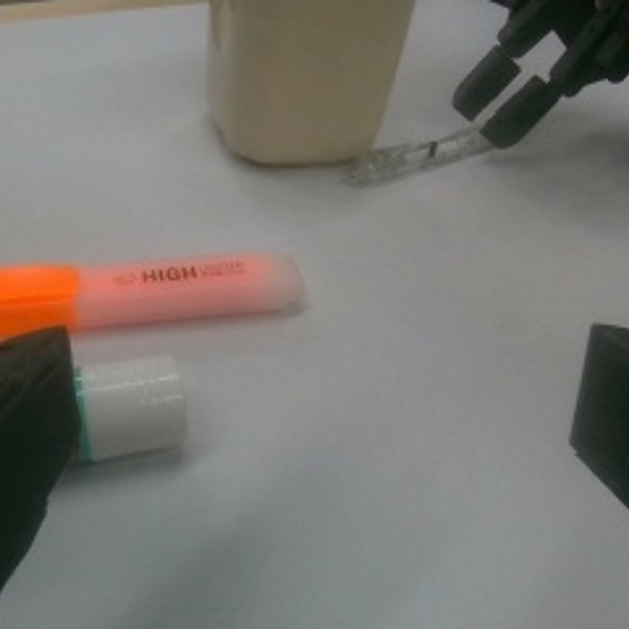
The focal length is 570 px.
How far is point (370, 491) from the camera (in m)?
0.168
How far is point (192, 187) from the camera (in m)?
0.270
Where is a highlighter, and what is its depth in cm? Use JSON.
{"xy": [9, 300], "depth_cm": 18.4}
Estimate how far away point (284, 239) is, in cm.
24.9
